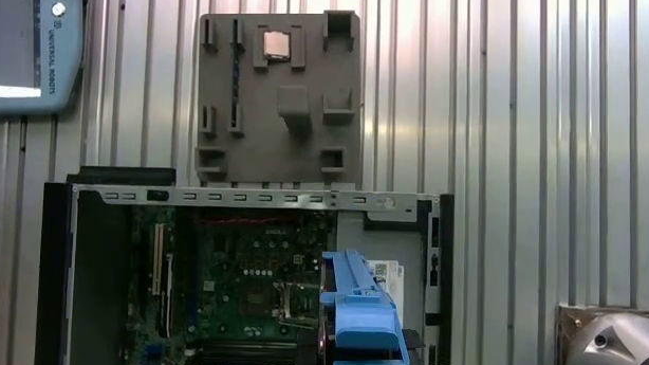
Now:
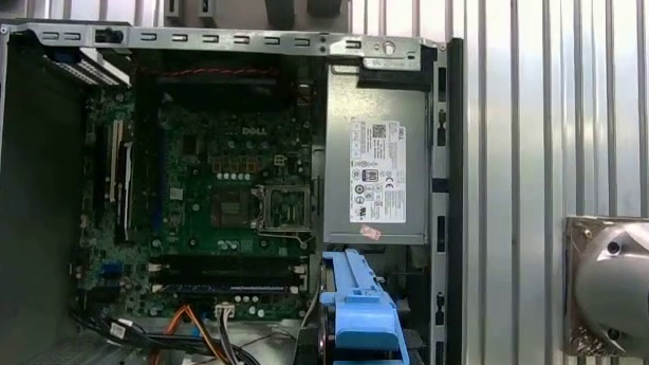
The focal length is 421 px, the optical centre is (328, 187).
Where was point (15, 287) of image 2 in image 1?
out of view
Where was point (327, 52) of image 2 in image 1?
[337, 206]
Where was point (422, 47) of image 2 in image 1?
[418, 201]
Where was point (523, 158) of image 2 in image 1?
[519, 251]
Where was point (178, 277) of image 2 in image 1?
[210, 360]
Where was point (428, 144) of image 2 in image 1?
[423, 279]
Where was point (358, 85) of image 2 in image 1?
[364, 229]
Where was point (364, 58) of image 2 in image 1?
[368, 212]
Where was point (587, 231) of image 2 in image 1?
[577, 321]
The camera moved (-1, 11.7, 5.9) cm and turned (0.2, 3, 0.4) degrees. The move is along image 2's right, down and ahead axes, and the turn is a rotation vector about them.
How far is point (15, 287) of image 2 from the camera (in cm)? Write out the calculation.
Same point in image 1: out of view, so can't triangulate
Depth by eye ≈ 32.6 cm
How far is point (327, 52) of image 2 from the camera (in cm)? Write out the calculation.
Same point in image 1: (337, 206)
Lens distortion: small
Without the rotation = (337, 206) rotated by (-0.2, -3, -0.4) degrees = (315, 207)
Shift in y = 207 - 52 = 155 px
Pixels from centre = 207 - 187 = 20 px
Depth = (focal length * move down - pixels from centre * move ahead) / shift = (421 * 11.7 - 20 * 5.9) / 155 = (4925.7 - 118) / 155 = 4807.7 / 155 = 31.0 cm
